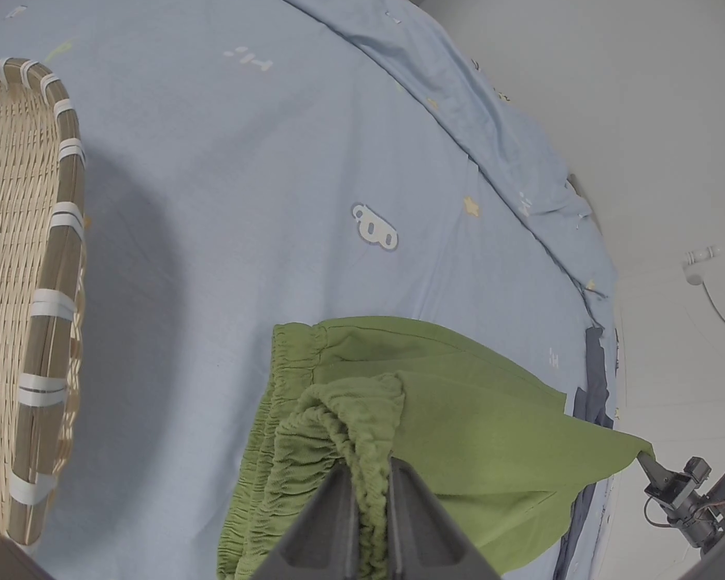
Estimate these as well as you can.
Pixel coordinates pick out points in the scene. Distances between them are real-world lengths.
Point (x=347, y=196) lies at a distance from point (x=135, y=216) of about 6.5 inches.
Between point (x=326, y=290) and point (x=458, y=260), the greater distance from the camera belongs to point (x=458, y=260).
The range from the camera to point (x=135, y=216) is 5.4 inches.
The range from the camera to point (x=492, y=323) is 12.3 inches.
